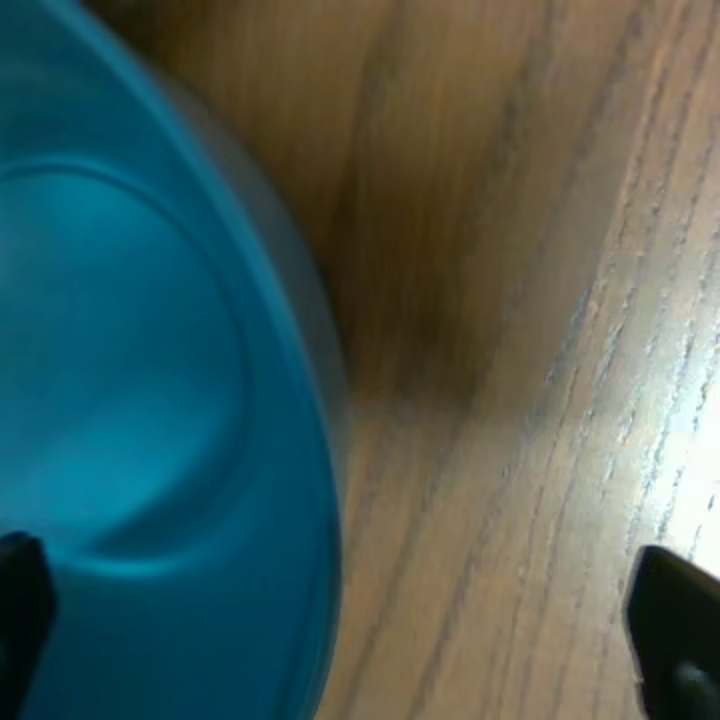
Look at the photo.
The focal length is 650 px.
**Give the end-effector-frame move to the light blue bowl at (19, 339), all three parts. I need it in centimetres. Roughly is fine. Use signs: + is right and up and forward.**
[-7, 1, 7]

